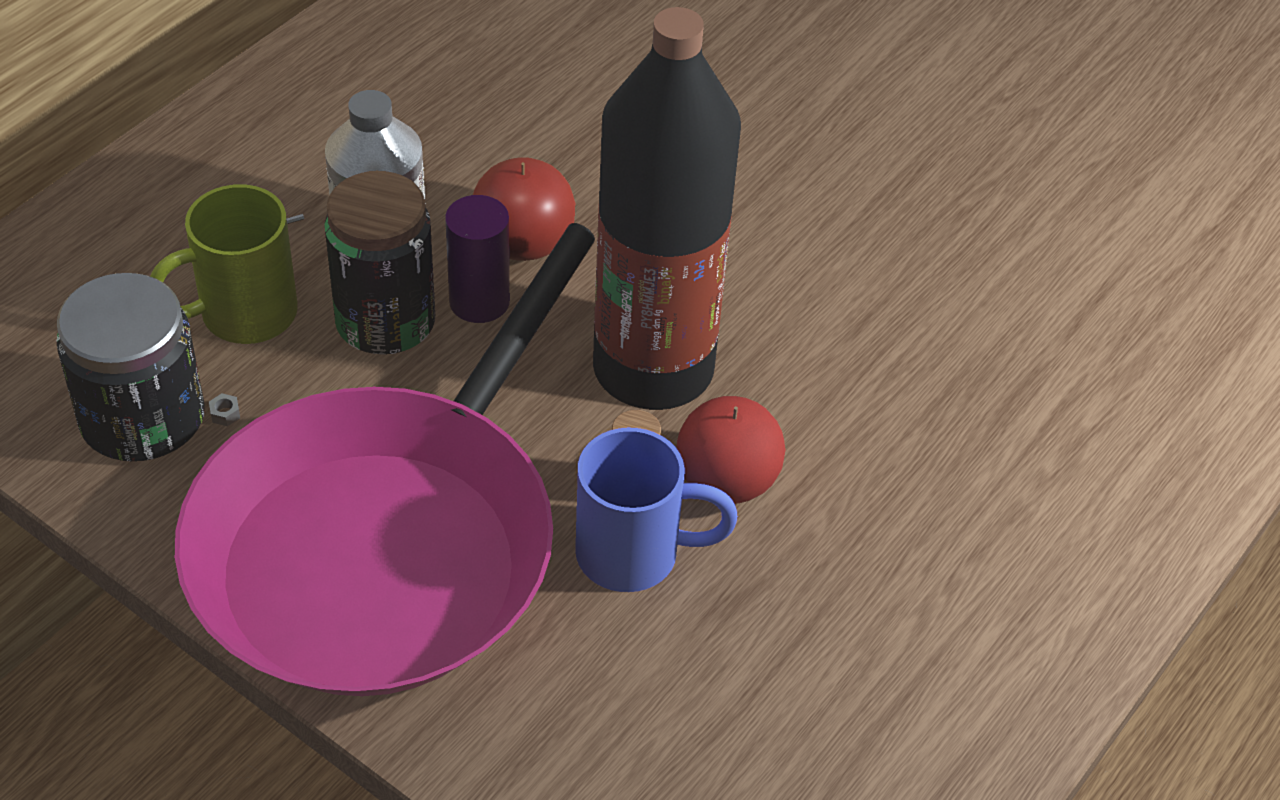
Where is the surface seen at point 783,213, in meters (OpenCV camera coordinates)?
(0.111, -0.144, 1.541)

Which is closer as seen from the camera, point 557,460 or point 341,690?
point 341,690

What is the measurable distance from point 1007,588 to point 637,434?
0.881 feet

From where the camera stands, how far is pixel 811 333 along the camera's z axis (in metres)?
1.461

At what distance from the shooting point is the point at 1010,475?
138.4 cm

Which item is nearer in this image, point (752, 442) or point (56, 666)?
point (752, 442)

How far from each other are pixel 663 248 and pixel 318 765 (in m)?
0.925

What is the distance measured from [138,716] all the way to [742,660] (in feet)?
3.168

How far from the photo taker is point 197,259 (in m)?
1.380

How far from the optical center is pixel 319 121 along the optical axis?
1.585 m

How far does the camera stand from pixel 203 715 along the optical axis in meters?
2.039

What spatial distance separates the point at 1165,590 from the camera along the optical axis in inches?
52.23

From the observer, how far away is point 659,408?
4.616ft

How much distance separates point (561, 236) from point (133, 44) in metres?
0.530

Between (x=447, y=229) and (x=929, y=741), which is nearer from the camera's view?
(x=929, y=741)

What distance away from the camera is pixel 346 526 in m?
1.327

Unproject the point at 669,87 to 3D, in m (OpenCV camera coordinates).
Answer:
(0.018, -0.190, 1.211)

